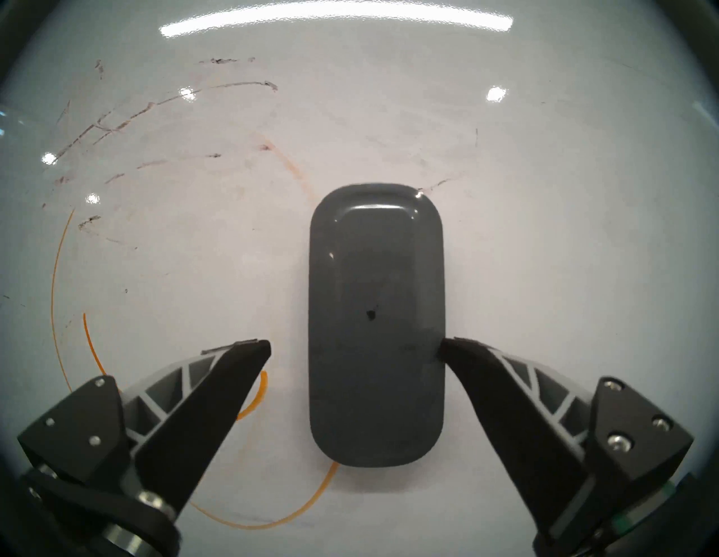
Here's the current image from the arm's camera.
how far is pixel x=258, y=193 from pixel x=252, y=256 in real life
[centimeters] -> 3.4 centimetres
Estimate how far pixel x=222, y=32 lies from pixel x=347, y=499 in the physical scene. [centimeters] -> 29.4 centimetres
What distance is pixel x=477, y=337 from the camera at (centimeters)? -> 13.7 centimetres
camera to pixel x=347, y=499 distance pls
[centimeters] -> 13.3 centimetres
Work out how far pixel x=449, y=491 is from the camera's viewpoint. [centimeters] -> 13.2 centimetres
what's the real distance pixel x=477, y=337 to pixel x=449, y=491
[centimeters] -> 8.8 centimetres
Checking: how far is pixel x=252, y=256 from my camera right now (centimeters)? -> 14.1 centimetres
